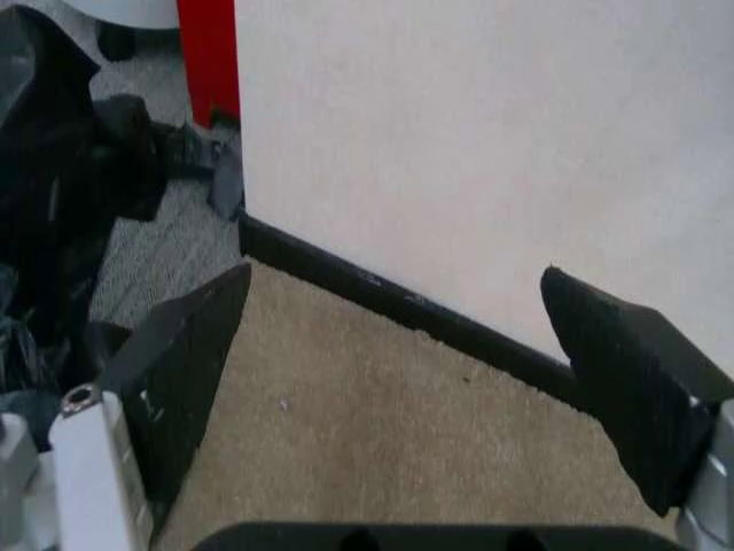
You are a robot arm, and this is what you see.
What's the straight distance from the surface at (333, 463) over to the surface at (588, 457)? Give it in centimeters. about 34.3 cm
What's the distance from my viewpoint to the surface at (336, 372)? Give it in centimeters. about 46.4 cm
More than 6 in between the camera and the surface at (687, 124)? yep
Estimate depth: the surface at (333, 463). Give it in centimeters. about 41.5 cm
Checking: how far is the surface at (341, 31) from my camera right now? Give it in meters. about 0.316 m
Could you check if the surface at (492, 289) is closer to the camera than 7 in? nope
